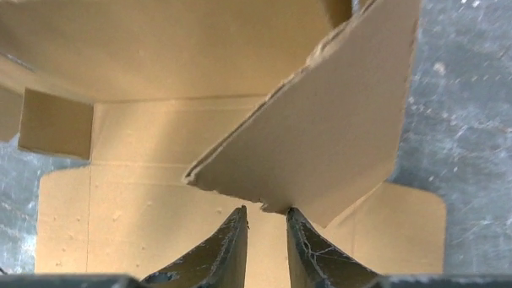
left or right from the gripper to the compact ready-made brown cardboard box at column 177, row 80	left
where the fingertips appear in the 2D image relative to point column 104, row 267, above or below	above
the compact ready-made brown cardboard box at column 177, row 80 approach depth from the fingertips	132 millimeters
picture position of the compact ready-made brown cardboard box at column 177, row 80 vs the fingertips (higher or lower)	higher
